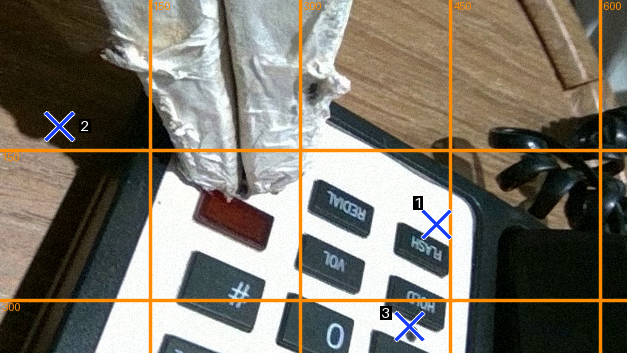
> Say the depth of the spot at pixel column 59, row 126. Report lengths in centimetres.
about 13.7 cm
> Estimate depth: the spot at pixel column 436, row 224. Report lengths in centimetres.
about 14.4 cm
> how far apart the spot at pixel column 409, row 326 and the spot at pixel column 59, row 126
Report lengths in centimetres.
about 8.4 cm
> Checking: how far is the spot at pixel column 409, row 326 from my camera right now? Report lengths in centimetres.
about 13.0 cm
